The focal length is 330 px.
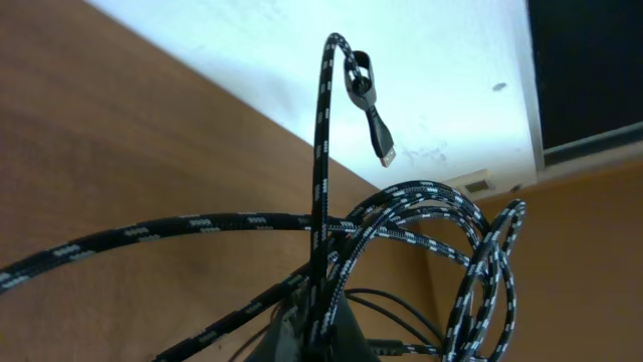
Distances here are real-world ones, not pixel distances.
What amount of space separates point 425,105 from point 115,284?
1.622 feet

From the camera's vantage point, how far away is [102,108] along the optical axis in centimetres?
31.1

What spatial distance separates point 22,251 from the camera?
0.232m

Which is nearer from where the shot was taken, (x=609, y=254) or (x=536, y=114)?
(x=536, y=114)

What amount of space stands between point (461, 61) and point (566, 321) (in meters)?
0.746

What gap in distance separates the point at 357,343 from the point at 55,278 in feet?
0.914

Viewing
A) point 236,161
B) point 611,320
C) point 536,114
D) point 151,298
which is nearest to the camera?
point 151,298

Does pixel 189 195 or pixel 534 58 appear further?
pixel 534 58

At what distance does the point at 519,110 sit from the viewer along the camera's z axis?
23.15 inches

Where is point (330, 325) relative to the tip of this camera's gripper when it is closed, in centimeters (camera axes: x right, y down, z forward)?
(0.3, -0.4, -2.7)

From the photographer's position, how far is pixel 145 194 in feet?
1.055

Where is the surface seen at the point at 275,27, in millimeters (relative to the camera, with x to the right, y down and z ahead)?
(-55, -181, 382)

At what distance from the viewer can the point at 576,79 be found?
23.30 inches

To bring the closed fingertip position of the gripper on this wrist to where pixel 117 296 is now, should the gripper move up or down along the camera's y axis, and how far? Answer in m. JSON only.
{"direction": "down", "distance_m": 0.063}

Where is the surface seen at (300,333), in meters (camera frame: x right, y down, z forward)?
(-0.004, 0.030, 0.065)

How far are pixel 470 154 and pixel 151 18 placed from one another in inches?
25.81

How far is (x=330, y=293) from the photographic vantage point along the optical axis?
0.082 meters

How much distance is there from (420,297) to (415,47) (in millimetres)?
687

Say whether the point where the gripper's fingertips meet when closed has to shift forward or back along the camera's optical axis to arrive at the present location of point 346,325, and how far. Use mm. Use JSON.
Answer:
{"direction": "back", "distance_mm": 28}

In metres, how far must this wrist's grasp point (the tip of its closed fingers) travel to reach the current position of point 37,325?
0.248

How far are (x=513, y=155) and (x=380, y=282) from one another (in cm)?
43.0

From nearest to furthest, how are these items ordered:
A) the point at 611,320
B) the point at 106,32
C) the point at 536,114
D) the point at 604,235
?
1. the point at 106,32
2. the point at 536,114
3. the point at 611,320
4. the point at 604,235

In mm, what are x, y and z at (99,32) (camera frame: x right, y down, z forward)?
(-228, -153, 331)

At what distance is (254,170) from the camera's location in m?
0.472

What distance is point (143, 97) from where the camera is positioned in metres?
0.352

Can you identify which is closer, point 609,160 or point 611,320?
point 611,320

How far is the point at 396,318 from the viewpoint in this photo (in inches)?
27.74
